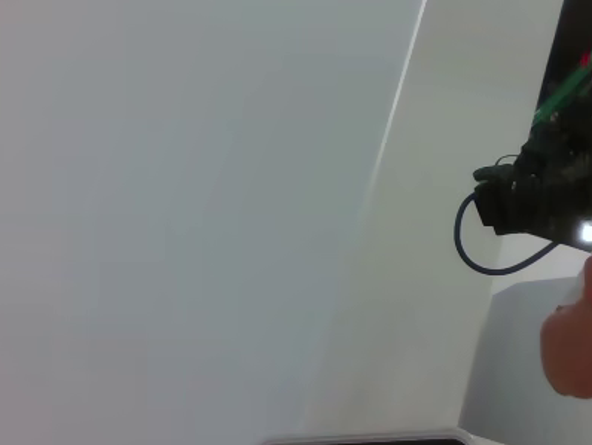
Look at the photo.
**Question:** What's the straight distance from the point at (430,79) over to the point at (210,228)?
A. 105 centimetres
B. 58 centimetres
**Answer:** A

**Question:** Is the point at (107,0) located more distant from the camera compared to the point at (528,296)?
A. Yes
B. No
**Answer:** B

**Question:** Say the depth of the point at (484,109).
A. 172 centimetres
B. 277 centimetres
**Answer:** A

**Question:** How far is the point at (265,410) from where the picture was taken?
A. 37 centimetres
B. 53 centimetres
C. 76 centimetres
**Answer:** C

